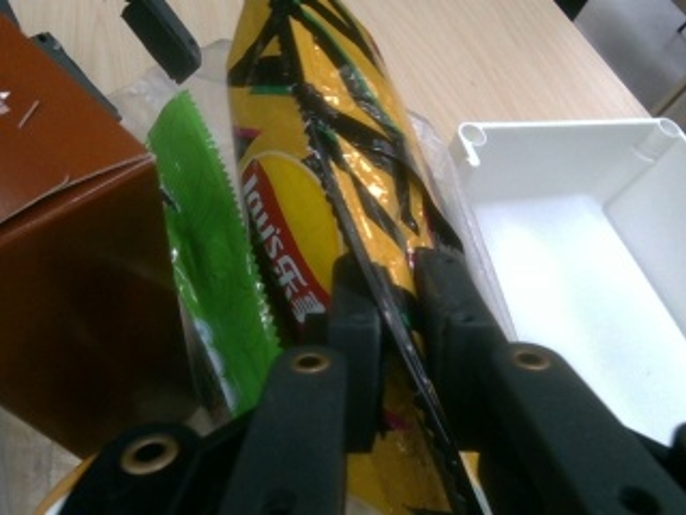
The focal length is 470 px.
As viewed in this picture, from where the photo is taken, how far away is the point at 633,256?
372 mm

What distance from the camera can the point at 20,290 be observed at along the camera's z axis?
0.277ft

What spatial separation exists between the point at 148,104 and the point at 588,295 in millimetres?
332

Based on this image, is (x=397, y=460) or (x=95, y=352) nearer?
(x=397, y=460)

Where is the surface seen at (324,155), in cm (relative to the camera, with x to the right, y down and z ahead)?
(-0.4, -2.2, 10.0)

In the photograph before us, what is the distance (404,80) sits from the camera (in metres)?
0.432

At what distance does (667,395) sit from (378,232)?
31.9 cm

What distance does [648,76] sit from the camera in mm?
1901

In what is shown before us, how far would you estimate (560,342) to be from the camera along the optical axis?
0.314 metres

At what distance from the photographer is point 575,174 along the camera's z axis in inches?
14.29

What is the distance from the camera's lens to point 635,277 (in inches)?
14.22

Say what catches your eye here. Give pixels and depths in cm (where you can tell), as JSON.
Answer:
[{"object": "carton", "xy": [13, 181], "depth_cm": 7.8}, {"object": "snack bag", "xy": [311, 162]}]

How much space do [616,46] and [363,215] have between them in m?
2.404

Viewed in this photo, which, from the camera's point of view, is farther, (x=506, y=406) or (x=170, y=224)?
(x=170, y=224)

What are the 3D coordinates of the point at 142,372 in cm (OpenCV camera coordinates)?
(-6.4, 3.7, 15.0)

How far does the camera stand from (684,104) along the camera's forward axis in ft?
5.019

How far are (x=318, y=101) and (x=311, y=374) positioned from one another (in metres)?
0.066

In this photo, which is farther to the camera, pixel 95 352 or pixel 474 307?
pixel 95 352
